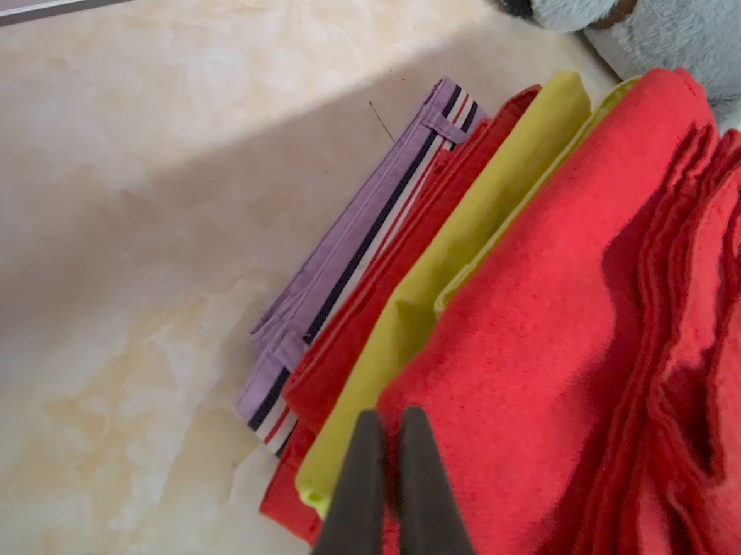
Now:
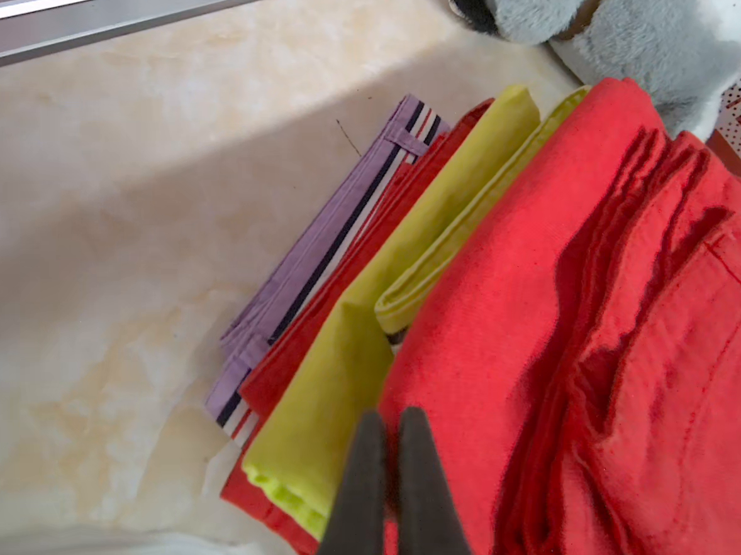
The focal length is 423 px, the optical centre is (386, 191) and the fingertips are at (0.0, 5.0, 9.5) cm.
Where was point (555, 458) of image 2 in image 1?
[628, 495]
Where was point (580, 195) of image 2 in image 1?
[627, 193]
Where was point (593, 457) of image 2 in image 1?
[701, 505]
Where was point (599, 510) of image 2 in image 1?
out of view
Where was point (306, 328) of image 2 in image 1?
[352, 326]
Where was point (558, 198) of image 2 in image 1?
[602, 196]
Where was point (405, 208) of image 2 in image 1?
[452, 199]
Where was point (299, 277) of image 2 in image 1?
[334, 269]
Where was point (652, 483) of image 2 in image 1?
out of view
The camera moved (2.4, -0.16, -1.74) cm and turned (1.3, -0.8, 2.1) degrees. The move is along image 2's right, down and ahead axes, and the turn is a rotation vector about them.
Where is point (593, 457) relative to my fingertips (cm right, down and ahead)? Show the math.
In image 1: (701, 505)
Lens distortion: small
Without the rotation = (701, 505) rotated by (-1.3, 0.8, -2.1) degrees = (728, 511)
Parallax in x = 728 - 593 = 135 px
Pixels from centre = 728 - 386 = 342 px
Depth = (focal length * move right - pixels from centre * move ahead) / parallax = (423 * 2.4 - 342 * (-1.74)) / 135 = (1015.2 - (-595.08)) / 135 = 1610.28 / 135 = 11.9 cm
Right of the camera ~ 5.9 cm
Down from the camera ~ 7.0 cm
From the fingertips = (right, down, depth) - fingertips = (5.9, 7.0, 11.9) - (0.0, 5.0, 9.5) = (5.9, 2.0, 2.4) cm
Between the fingers? no
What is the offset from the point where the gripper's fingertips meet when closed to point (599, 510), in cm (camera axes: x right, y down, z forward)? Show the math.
In image 1: out of view, so can't triangulate
Depth by eye ~ 12.8 cm
Right of the camera ~ 6.5 cm
Down from the camera ~ 9.1 cm
From the fingertips = (right, down, depth) - fingertips = (6.5, 9.1, 12.8) - (0.0, 5.0, 9.5) = (6.5, 4.1, 3.3) cm
Between the fingers? no
